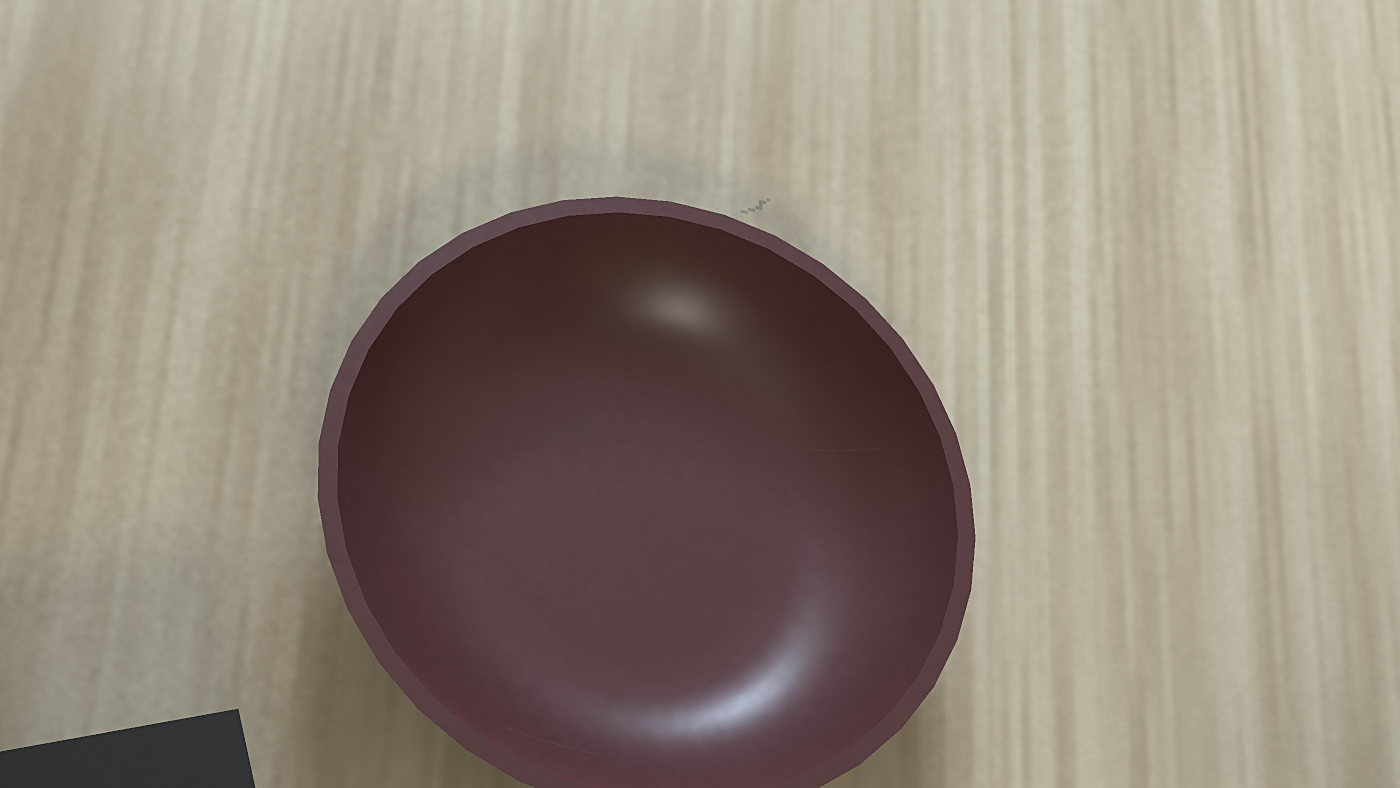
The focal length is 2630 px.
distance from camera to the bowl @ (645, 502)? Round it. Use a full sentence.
Measured from the camera, the bowl @ (645, 502) is 44 cm away.

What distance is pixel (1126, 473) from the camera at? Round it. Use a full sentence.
The camera sees pixel (1126, 473) at a depth of 47 cm.

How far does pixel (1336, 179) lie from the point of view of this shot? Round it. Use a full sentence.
Seen from the camera, pixel (1336, 179) lies at a depth of 51 cm.

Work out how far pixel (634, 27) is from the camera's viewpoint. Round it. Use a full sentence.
The camera sees pixel (634, 27) at a depth of 48 cm.

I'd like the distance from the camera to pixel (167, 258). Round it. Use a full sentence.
Pixel (167, 258) is at a depth of 44 cm.

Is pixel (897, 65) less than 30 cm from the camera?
No.

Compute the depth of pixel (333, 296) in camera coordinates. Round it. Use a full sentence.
By my estimate, pixel (333, 296) is 44 cm from the camera.

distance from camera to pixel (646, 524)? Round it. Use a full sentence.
From where the picture was taken, pixel (646, 524) is about 43 cm away.

